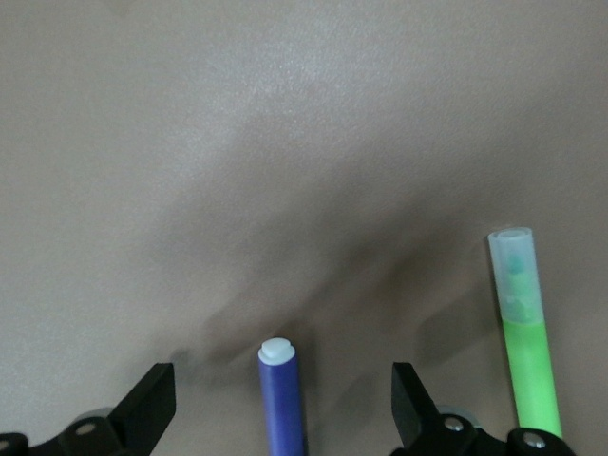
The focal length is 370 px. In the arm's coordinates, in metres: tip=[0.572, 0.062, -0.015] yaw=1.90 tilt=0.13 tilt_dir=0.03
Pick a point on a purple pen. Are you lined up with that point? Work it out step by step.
Purple pen: at (282, 408)
Going straight down, the gripper lands at: (283, 371)
Error right in the image ≈ 0.001 m
Error up in the image ≈ -0.010 m
Image right, in the arm's axes = (cos(yaw), sin(yaw)) = (cos(1.90), sin(1.90)) = (-0.323, 0.946)
Image up, in the arm's axes = (-sin(yaw), cos(yaw)) = (-0.946, -0.323)
Move = error right × image right + error up × image up = 0.001 × (-0.323, 0.946) + (-0.010) × (-0.946, -0.323) = (0.009, 0.004) m
Target = tip + move = (0.572, 0.062) + (0.009, 0.004) = (0.581, 0.066) m
Length of the move = √(0.009² + 0.004²) = 0.010 m
Lined up (within 0.02 m)? 0.010 < 0.02, so yes
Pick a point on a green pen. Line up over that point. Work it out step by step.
Green pen: at (527, 352)
Going straight down, the gripper lands at: (283, 371)
Error right in the image ≈ 0.100 m
Error up in the image ≈ 0.014 m
Image right, in the arm's axes = (cos(yaw), sin(yaw)) = (cos(1.90), sin(1.90)) = (-0.323, 0.946)
Image up, in the arm's axes = (-sin(yaw), cos(yaw)) = (-0.946, -0.323)
Move = error right × image right + error up × image up = 0.100 × (-0.323, 0.946) + 0.014 × (-0.946, -0.323) = (-0.046, 0.090) m
Target = tip + move = (0.572, 0.062) + (-0.046, 0.090) = (0.526, 0.152) m
Length of the move = √((-0.046)² + 0.090²) = 0.101 m
Lined up already (within 0.02 m)? 0.101 ≥ 0.02, so no
